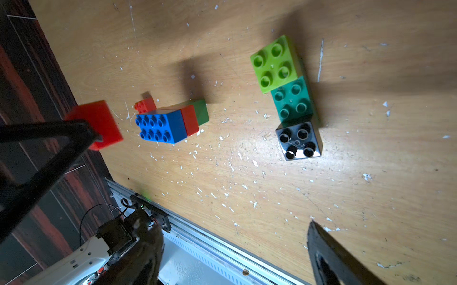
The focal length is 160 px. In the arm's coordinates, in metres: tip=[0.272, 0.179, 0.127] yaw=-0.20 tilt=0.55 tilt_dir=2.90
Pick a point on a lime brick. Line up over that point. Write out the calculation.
Lime brick: at (275, 60)
Where the gripper would land: (287, 147)
Error right in the picture ≈ -0.011 m
Error up in the picture ≈ 0.085 m
Picture right, in the arm's axes = (cos(yaw), sin(yaw)) = (cos(-0.20), sin(-0.20)) = (0.980, -0.199)
Picture up, in the arm's axes = (-sin(yaw), cos(yaw)) = (0.199, 0.980)
Move = error right * picture right + error up * picture up = -0.011 * (0.980, -0.199) + 0.085 * (0.199, 0.980) = (0.006, 0.085) m
Target = tip + move = (0.272, 0.179) + (0.006, 0.085) = (0.278, 0.264) m
Distance to move = sqrt(0.006^2 + 0.085^2) = 0.085 m
Lined up before moving (within 0.02 m)? 0.085 >= 0.02, so no
